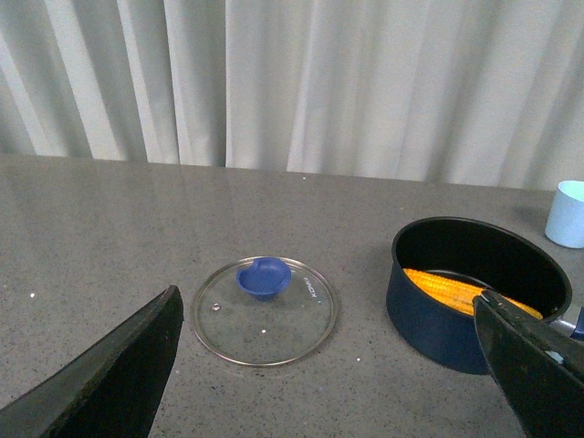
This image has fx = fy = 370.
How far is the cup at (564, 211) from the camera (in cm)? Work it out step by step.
Physical size ≈ 9.8 cm
Endpoints: (564, 181), (564, 245)
Size in the image = 245 - 181 = 64 px
Depth = focal length × physical size / size in the image = 370 × 9.8 / 64 = 56.7 cm
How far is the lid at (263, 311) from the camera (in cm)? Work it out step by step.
Physical size ≈ 16.6 cm
Endpoints: (192, 311), (337, 311)
Size in the image = 337 - 192 = 145 px
Depth = focal length × physical size / size in the image = 370 × 16.6 / 145 = 42.4 cm
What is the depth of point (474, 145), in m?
0.672
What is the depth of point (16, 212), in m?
0.611
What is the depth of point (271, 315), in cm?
41.7
